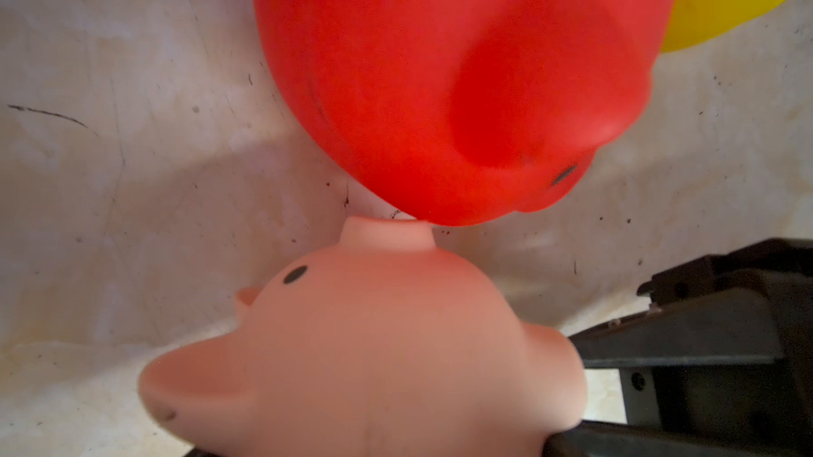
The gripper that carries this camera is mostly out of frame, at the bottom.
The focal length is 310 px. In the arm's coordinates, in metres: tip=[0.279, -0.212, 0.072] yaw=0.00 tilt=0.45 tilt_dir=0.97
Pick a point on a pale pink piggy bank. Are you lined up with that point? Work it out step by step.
Pale pink piggy bank: pixel (382, 399)
Where the gripper would land: (382, 442)
Error right in the picture ≈ -0.007 m
Error up in the picture ≈ 0.027 m
Picture right, in the arm's axes = (cos(yaw), sin(yaw)) = (cos(0.00), sin(0.00)) = (1.000, 0.000)
Picture up, in the arm's axes = (-sin(yaw), cos(yaw)) = (0.000, 1.000)
Move = error right × picture right + error up × picture up = -0.007 × (1.000, 0.000) + 0.027 × (0.000, 1.000) = (-0.007, 0.027) m
Target = tip + move = (0.279, -0.212) + (-0.007, 0.027) = (0.272, -0.185) m
Length of the move = √((-0.007)² + 0.027²) = 0.028 m
Lined up (within 0.02 m)? 0.028 ≥ 0.02, so no
